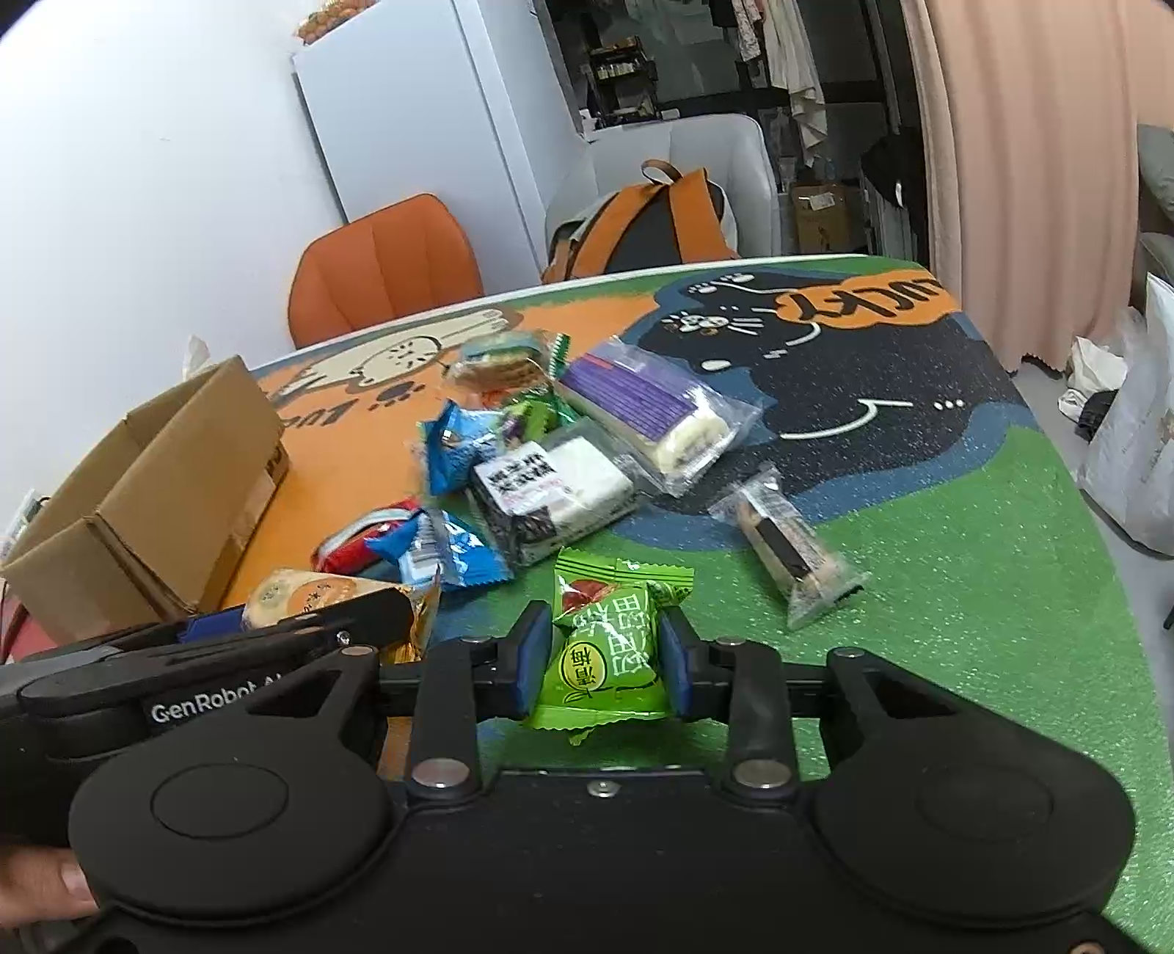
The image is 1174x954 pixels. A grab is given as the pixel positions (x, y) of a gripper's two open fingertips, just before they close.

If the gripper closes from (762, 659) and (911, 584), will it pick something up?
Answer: No

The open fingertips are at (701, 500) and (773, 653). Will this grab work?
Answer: No

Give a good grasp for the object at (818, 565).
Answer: [[734, 580], [825, 532]]

